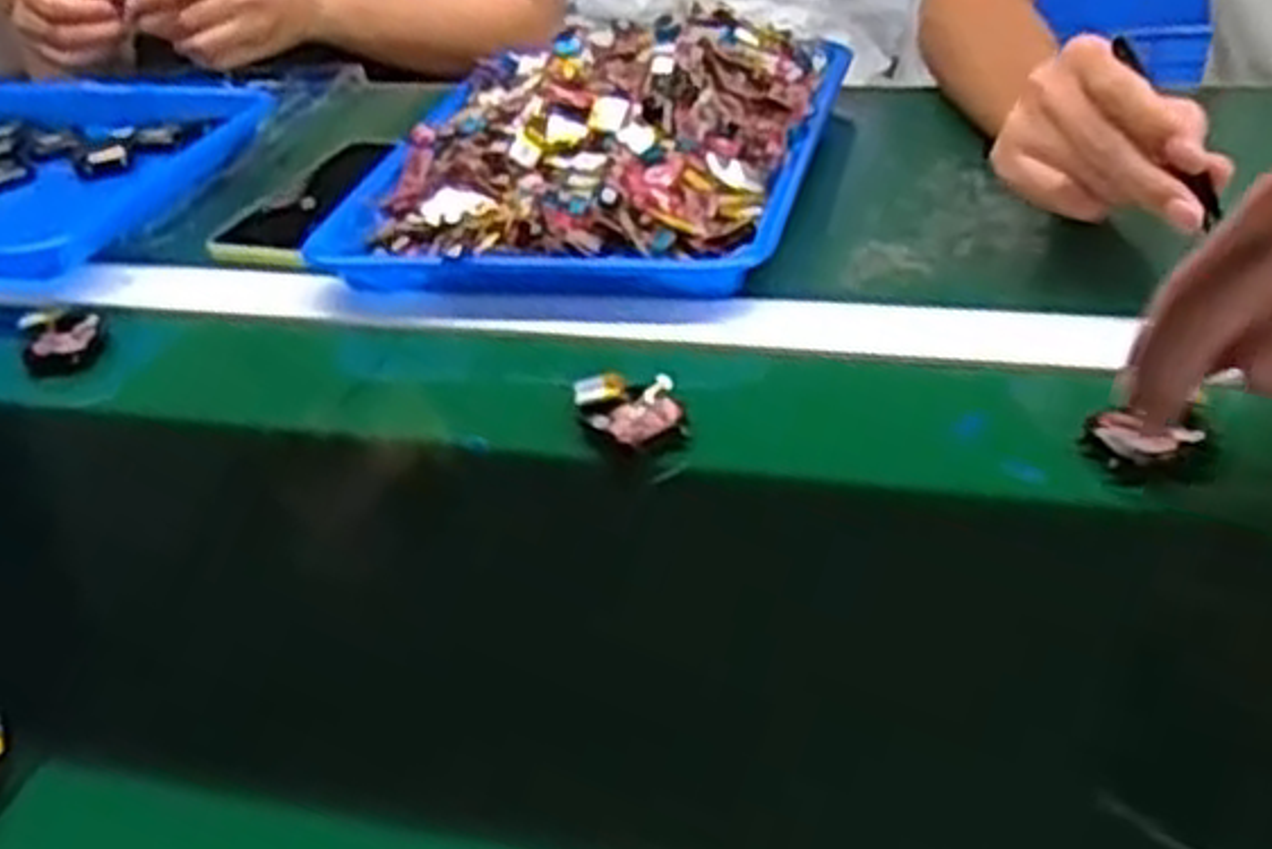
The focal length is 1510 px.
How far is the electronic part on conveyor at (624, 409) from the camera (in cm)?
66.0
